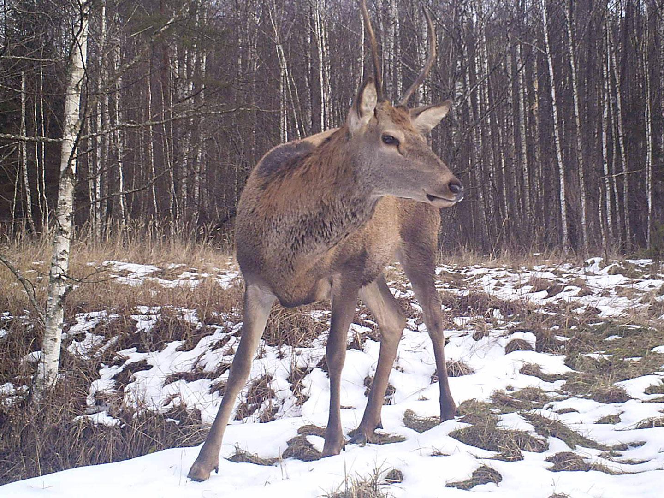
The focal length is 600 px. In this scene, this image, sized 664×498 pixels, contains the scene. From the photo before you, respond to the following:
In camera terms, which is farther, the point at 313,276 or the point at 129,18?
the point at 129,18

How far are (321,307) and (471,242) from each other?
1206 centimetres

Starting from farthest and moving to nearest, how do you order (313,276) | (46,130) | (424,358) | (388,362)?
(46,130) → (424,358) → (388,362) → (313,276)

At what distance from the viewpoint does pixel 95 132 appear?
4422 mm

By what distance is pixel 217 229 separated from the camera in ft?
40.5

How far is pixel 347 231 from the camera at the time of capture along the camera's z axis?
10.6ft

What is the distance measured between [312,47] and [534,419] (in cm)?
1493

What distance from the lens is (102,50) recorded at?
4535 mm

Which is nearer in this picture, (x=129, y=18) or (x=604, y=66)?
(x=129, y=18)

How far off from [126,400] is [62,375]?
71cm

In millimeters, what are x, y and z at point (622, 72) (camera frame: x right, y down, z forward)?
(8631, -5258, 17878)

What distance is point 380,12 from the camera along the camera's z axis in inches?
532

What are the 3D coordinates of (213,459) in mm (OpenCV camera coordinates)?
(-613, 1085, 3122)

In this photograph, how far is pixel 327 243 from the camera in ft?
10.7

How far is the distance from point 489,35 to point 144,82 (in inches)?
427

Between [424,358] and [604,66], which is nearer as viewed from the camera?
[424,358]

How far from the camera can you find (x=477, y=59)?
17.5 m

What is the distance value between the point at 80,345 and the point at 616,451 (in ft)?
14.1

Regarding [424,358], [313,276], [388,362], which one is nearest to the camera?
[313,276]

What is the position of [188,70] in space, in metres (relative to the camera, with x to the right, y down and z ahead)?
(-3.59, -4.48, 15.17)

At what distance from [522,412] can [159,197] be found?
46.5 ft

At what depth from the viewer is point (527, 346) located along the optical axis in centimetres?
532

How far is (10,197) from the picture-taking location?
1509 cm
